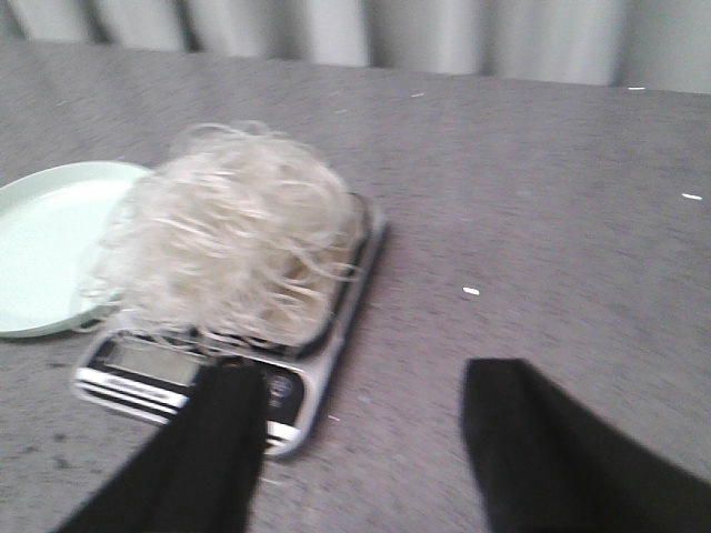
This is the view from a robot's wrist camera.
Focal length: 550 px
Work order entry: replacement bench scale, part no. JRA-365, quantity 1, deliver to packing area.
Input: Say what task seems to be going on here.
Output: Weighing a heap of pale strands
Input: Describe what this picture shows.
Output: A tangled heap of thin, off-white strands sits on a small silver and black digital scale, with a pale green plate beside it on a speckled grey surface and two blurry dark gripper fingers in the foreground.
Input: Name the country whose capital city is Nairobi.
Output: Kenya
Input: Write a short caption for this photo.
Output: Pale tangled strands on a digital scale
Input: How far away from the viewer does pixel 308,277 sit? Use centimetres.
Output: 35.8 cm
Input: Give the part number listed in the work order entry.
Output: The part number is JRA-365.
